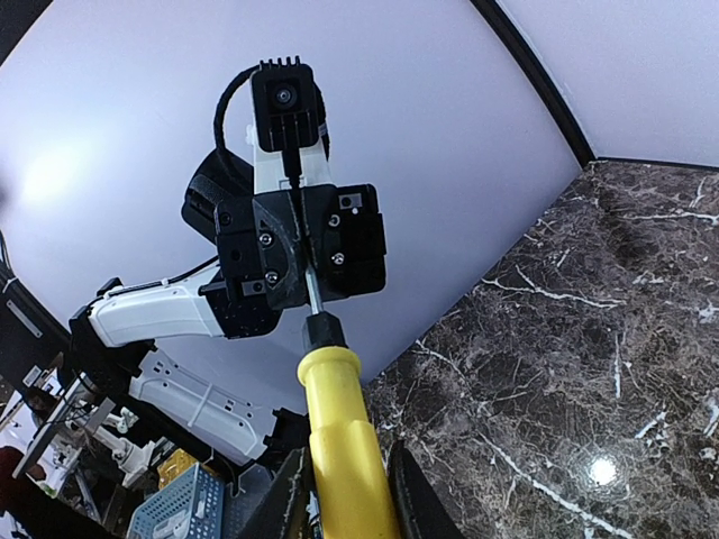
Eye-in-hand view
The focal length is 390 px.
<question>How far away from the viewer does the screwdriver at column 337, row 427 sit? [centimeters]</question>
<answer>about 8.7cm</answer>
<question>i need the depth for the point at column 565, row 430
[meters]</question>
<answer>about 0.345m</answer>
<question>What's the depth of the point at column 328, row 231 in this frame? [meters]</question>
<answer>about 0.212m</answer>
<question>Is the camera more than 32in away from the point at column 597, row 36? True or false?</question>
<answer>false</answer>
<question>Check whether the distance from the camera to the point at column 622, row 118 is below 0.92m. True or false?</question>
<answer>true</answer>
